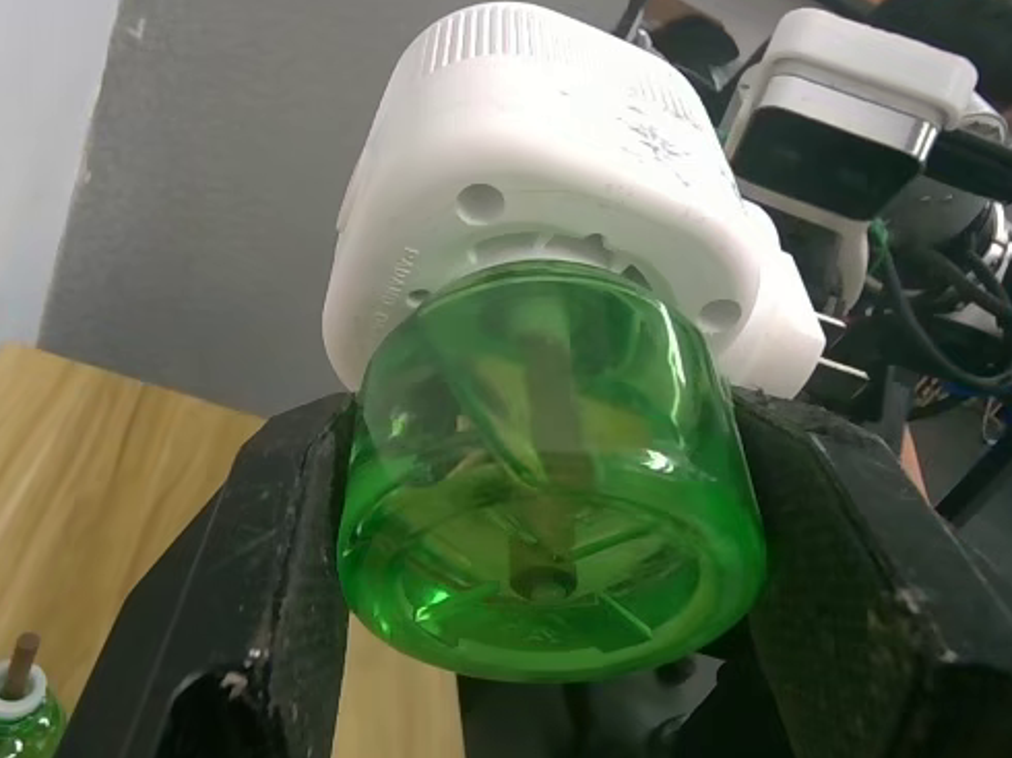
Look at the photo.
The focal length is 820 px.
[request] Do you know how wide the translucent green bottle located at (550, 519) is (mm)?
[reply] 39 mm
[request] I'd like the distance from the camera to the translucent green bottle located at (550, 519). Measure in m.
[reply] 0.078 m
